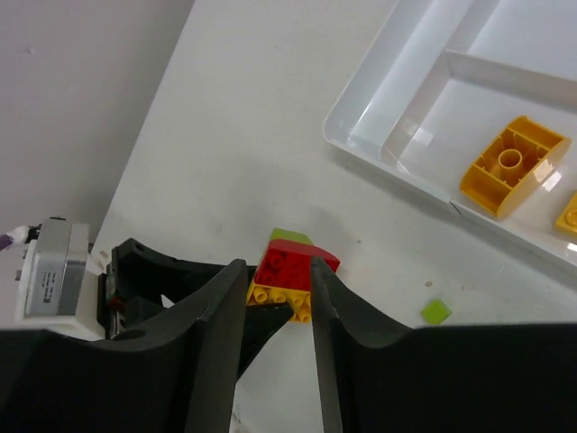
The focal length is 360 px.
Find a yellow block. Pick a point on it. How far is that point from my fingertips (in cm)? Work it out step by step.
Where the fingertips would meet: at (277, 265), depth ~ 14.9 cm
Yellow block: at (527, 151), depth ~ 22.1 cm
Forward = object depth - fingertip depth = 22.1 - 14.9 = 7.2 cm
Right of the fingertips ~ 15.4 cm
Down from the fingertips ~ -6.2 cm
Straight-line distance = sqrt(forward**2 + right**2 + down**2) = sqrt(7.2**2 + 15.4**2 + (-6.2)**2) = 18.1 cm
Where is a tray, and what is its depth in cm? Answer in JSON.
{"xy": [452, 69], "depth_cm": 29.2}
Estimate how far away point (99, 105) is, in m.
0.611
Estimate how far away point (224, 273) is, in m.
0.122
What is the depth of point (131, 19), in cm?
59.8
